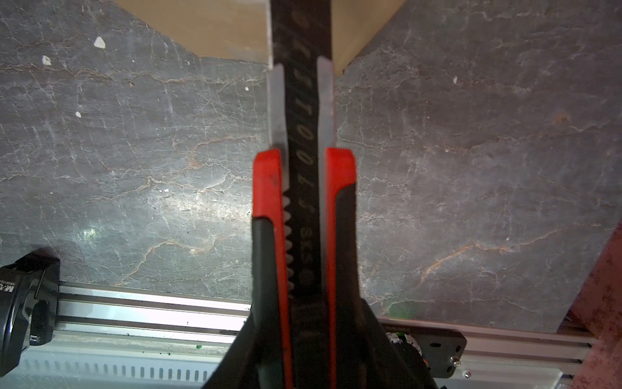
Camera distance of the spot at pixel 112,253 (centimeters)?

23.8

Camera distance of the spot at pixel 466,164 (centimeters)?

24.0

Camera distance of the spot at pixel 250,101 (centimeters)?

20.8

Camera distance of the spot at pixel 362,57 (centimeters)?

20.4

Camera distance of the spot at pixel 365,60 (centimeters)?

20.5

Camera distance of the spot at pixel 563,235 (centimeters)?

27.3

